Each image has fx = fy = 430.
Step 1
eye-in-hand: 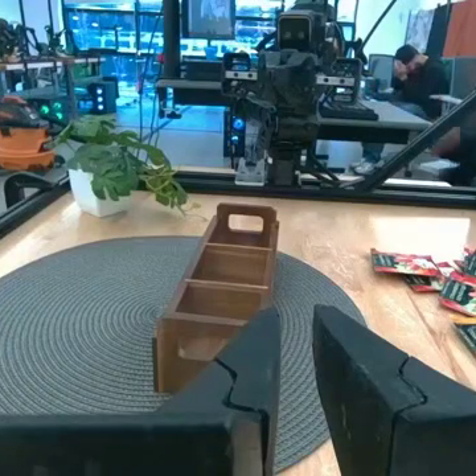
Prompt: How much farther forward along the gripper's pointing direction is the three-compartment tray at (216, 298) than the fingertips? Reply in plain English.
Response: The three-compartment tray at (216, 298): 22.4 centimeters.

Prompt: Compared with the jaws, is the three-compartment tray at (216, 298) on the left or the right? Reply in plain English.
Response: It's left for the three-compartment tray at (216, 298).

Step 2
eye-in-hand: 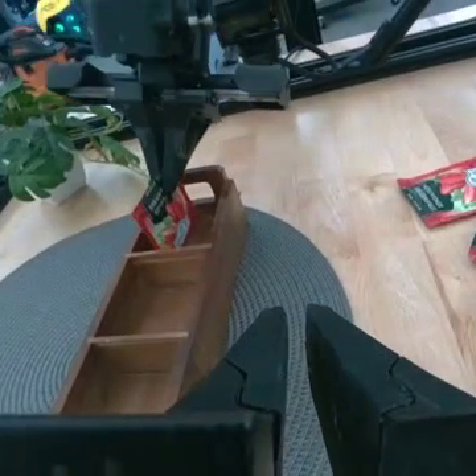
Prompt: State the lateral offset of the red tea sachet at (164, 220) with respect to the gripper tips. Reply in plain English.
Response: Maybe 8.2 centimeters left.

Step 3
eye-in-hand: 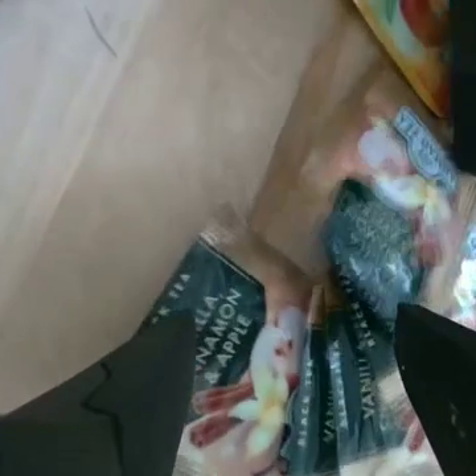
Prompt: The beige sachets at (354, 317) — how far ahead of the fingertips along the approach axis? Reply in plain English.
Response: Around 1.8 centimeters to go.

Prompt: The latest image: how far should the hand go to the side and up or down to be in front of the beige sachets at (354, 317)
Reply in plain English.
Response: It needs 2.1 centimeters right and 1.0 centimeters down.

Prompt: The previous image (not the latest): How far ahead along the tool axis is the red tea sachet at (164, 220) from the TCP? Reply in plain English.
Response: Roughly 23.4 centimeters.

